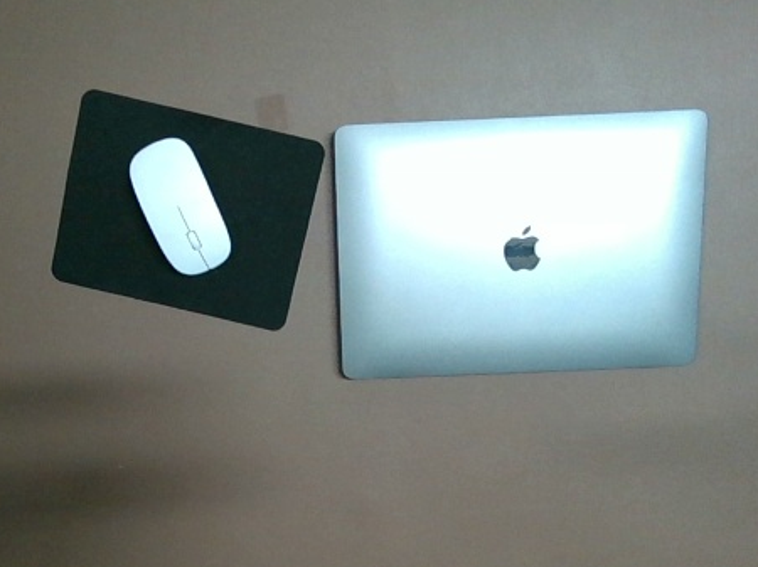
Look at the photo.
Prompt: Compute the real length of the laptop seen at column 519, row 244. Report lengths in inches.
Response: 11.8 in or so.

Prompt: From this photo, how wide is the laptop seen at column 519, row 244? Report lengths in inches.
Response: About 8.3 in.

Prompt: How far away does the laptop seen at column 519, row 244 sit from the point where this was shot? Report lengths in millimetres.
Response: Roughly 541 mm.

